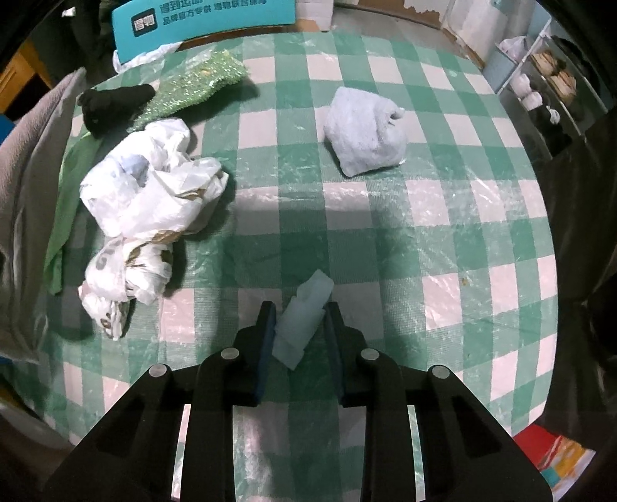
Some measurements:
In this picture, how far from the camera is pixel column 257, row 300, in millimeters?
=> 137
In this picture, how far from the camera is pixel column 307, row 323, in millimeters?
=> 124
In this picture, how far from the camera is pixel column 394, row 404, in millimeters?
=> 52
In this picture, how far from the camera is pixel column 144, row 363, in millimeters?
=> 121
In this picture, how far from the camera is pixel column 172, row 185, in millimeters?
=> 110
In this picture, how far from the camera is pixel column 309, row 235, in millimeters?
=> 147
